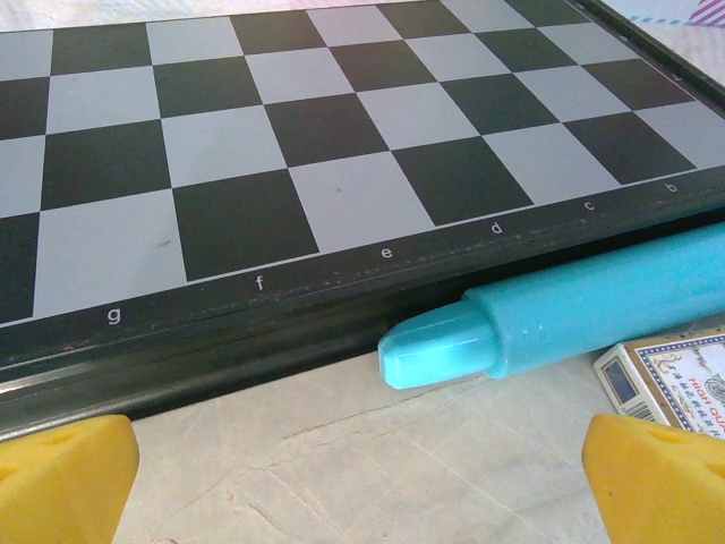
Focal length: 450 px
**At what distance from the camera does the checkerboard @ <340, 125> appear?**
17.6 cm

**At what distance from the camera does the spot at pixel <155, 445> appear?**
13.8 cm

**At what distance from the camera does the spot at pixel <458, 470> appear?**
14.0 cm

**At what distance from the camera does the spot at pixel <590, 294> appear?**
14.7 cm

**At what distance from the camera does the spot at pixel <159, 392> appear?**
13.4 cm

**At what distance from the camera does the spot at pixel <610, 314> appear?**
14.8 cm

